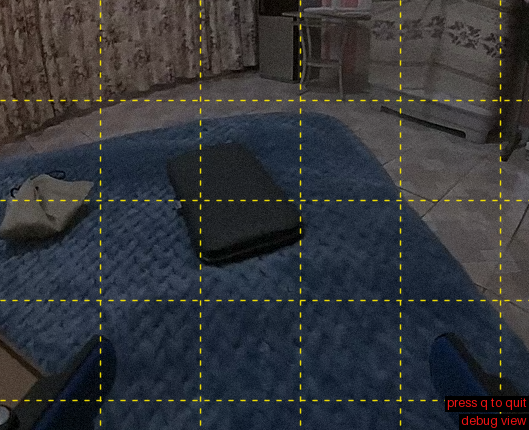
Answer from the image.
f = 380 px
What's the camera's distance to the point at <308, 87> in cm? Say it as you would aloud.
two hundred fifty-five centimetres
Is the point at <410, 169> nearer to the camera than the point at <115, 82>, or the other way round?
the point at <410, 169>
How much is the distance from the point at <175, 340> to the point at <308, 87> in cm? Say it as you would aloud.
two hundred fifty-six centimetres
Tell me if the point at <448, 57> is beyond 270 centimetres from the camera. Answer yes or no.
no
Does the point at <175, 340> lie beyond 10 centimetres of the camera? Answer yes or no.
yes
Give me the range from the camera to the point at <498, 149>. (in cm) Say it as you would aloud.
one hundred sixty-eight centimetres
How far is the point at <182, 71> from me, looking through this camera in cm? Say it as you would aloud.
two hundred sixty-four centimetres
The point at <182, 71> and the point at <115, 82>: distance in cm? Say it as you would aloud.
fifty-two centimetres
